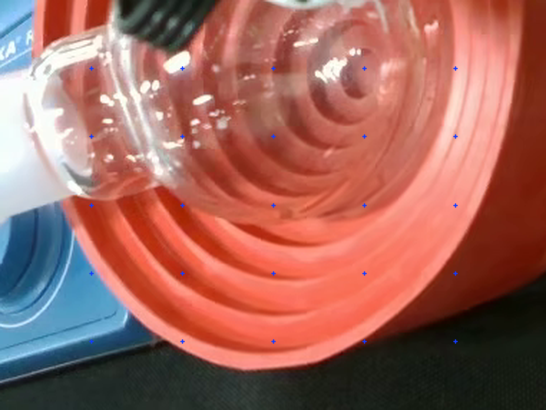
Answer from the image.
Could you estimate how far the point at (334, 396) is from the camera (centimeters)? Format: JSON {"answer_cm": 17}
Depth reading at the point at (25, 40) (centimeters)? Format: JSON {"answer_cm": 23}
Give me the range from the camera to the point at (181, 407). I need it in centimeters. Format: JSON {"answer_cm": 19}
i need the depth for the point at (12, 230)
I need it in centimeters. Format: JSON {"answer_cm": 19}
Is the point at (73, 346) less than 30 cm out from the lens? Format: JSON {"answer": true}
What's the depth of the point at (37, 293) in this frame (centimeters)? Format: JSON {"answer_cm": 20}
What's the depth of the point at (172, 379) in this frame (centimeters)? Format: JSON {"answer_cm": 20}
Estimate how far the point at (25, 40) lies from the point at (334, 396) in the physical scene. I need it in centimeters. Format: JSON {"answer_cm": 13}
